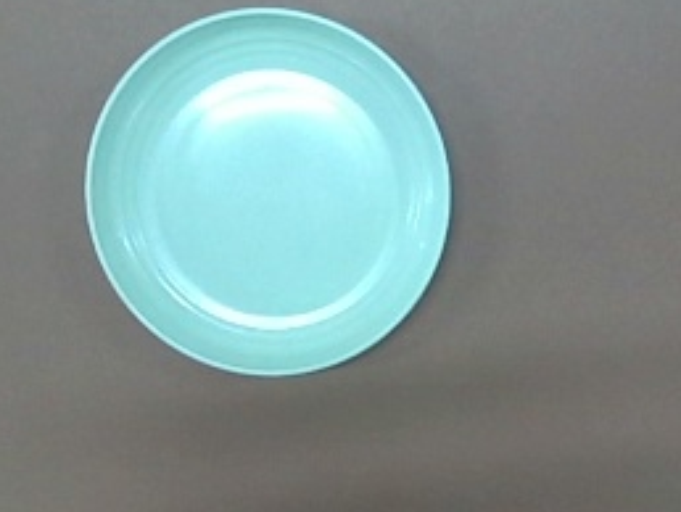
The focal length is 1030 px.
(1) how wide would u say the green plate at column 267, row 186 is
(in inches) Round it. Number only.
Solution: 8
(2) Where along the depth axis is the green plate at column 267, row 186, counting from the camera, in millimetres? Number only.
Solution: 568
